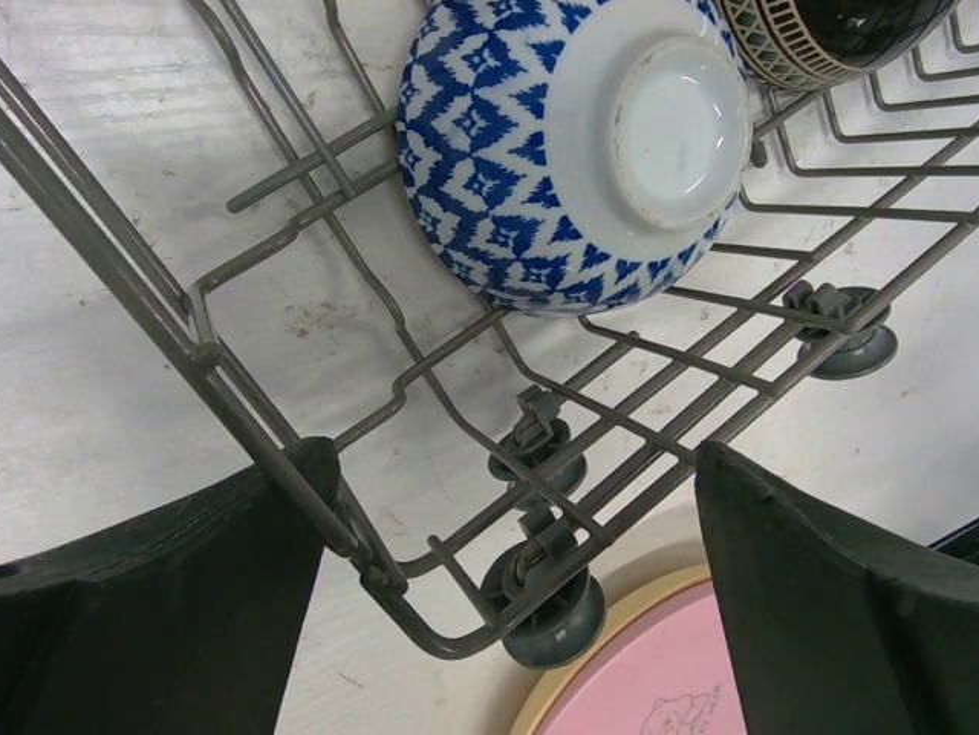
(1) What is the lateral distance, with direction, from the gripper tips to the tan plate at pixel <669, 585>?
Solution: Right by 6 centimetres.
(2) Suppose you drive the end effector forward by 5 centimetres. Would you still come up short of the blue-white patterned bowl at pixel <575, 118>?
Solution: Yes.
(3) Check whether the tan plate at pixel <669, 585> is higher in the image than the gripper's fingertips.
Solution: No.
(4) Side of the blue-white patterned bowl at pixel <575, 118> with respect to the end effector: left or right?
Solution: Right.
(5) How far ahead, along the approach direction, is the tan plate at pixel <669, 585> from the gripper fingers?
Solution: 3 centimetres.
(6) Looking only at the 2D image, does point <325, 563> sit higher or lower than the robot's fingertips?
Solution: Lower.
